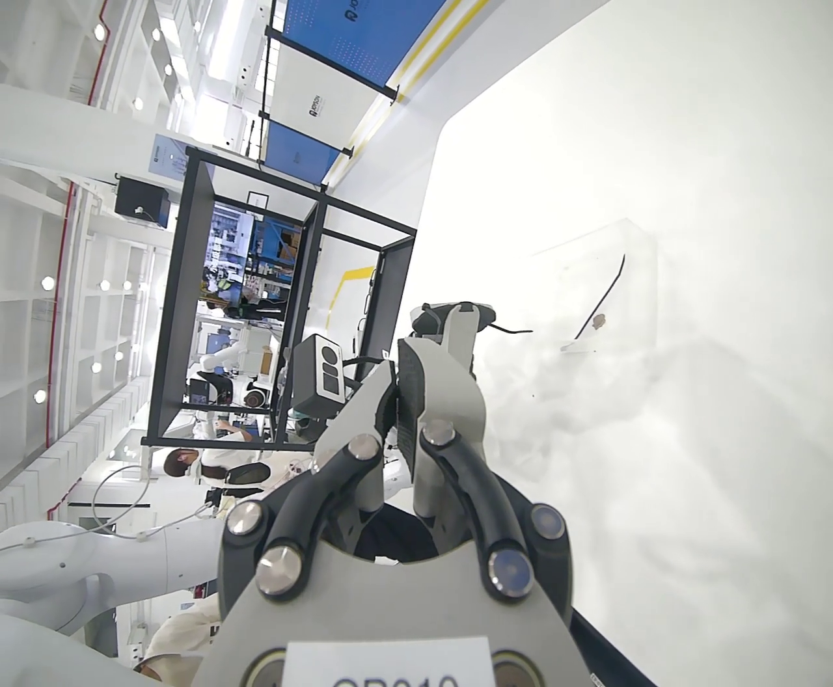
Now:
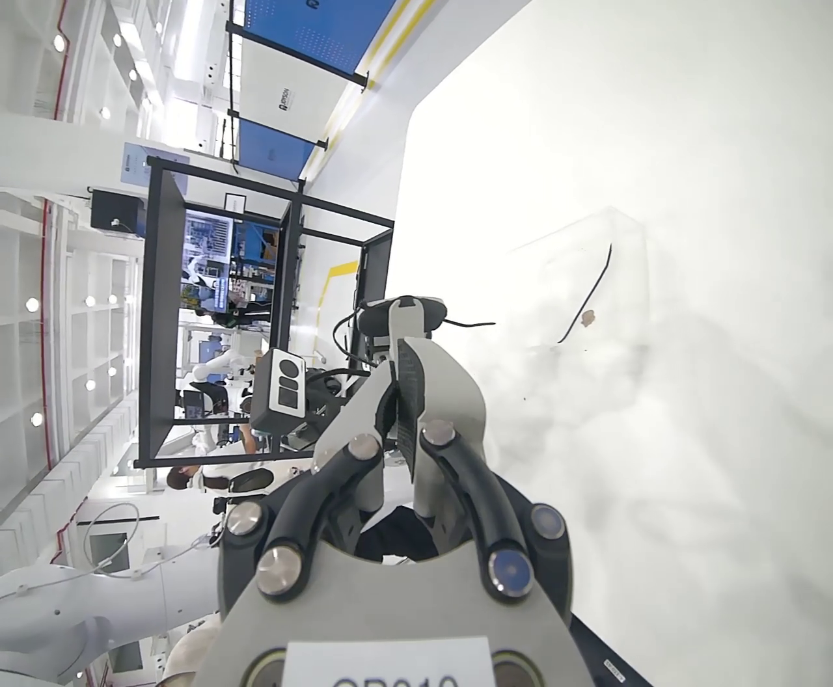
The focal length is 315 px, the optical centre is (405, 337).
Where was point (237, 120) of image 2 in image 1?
[267, 121]
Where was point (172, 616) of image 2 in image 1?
[173, 580]
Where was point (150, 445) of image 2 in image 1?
[158, 425]
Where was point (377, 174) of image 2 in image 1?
[397, 184]
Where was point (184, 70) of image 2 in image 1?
[218, 70]
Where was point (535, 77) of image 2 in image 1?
[564, 102]
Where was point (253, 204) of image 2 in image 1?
[275, 204]
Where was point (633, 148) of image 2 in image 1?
[651, 172]
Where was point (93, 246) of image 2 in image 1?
[113, 231]
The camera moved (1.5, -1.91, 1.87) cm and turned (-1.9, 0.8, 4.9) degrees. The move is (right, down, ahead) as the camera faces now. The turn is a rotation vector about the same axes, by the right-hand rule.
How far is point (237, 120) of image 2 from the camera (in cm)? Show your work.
Match in image 1: (267, 121)
Lens distortion: too large to triangulate
Depth ≈ 334.5 cm
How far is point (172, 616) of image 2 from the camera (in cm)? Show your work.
Match in image 1: (173, 580)
Lens distortion: too large to triangulate
Depth ≈ 33.5 cm
